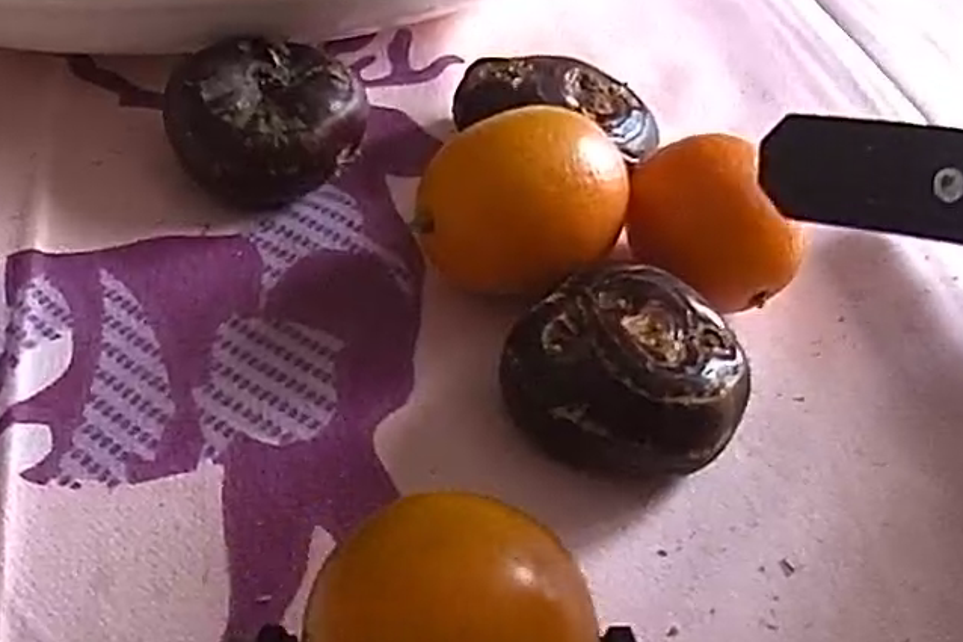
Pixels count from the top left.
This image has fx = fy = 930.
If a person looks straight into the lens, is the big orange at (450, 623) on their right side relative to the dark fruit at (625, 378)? yes
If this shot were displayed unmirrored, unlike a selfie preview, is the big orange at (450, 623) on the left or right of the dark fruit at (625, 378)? left
